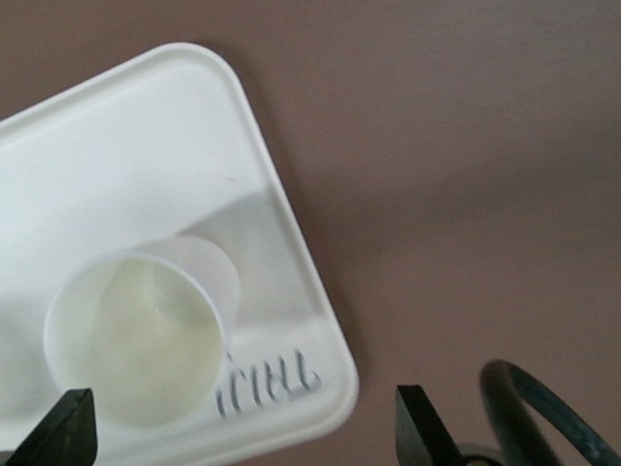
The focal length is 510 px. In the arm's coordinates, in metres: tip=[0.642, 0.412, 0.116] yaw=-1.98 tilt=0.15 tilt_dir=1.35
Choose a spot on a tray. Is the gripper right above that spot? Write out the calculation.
Tray: pixel (148, 153)
Spot straight below the gripper: (287, 287)
Gap right in the image ≈ -0.074 m
Gap up in the image ≈ 0.073 m
Image right, in the arm's axes = (cos(yaw), sin(yaw)) = (cos(-1.98), sin(-1.98)) = (-0.398, -0.917)
Image up, in the arm's axes = (-sin(yaw), cos(yaw)) = (0.917, -0.398)
Move = gap right * image right + gap up * image up = -0.074 * (-0.398, -0.917) + 0.073 * (0.917, -0.398) = (0.096, 0.039) m
New position = tip + move = (0.642, 0.412) + (0.096, 0.039) = (0.738, 0.451) m
Length of the move = sqrt(0.096^2 + 0.039^2) = 0.104 m
Lined up (within 0.02 m)? 0.104 >= 0.02, so no
